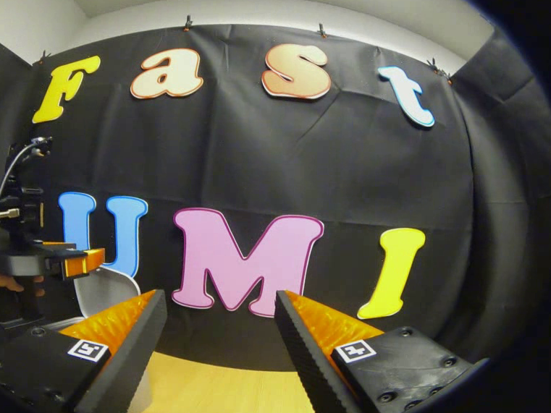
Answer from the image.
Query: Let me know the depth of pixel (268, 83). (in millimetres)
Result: 581
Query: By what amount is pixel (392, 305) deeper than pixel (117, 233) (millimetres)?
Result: 92
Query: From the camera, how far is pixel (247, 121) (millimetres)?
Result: 562
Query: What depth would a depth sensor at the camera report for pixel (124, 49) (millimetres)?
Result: 497
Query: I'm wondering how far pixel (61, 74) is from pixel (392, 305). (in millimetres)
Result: 1538
